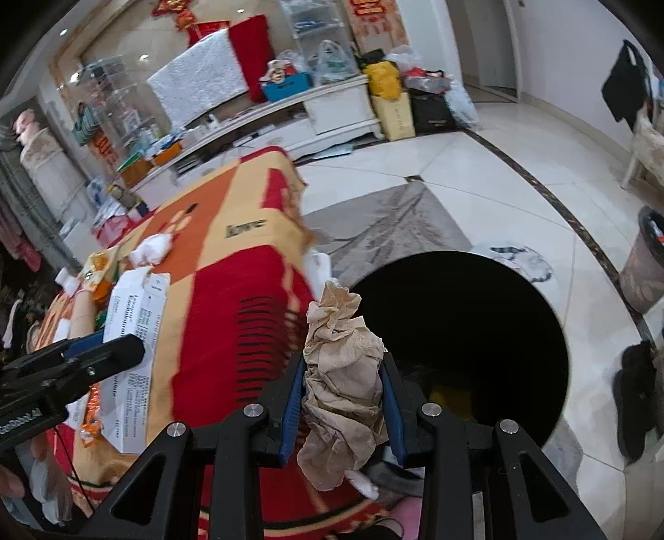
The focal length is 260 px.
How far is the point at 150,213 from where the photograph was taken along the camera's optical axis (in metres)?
0.581

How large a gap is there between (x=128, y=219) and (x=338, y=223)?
1651 millimetres

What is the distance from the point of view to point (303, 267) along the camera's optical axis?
349 millimetres

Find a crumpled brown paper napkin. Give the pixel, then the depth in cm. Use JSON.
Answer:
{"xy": [343, 375], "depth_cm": 9.6}

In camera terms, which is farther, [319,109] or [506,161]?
[319,109]

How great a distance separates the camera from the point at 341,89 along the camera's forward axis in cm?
134.9

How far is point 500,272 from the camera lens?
0.197 metres

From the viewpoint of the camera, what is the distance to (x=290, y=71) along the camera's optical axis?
1.262 m

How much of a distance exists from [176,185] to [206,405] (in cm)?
202.4

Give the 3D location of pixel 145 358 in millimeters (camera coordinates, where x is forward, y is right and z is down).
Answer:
(124, -115, 51)

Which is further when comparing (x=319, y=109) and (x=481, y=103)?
(x=481, y=103)

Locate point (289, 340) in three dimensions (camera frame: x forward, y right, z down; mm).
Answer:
(229, -39, 64)

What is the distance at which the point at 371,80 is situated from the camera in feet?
4.258

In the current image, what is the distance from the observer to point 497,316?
219mm

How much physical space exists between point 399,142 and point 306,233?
1.463m

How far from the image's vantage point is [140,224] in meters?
0.559

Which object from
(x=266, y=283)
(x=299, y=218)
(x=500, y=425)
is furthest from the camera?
(x=299, y=218)

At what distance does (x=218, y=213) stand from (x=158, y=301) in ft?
0.875

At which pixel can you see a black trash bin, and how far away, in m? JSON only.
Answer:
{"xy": [483, 333], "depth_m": 0.245}
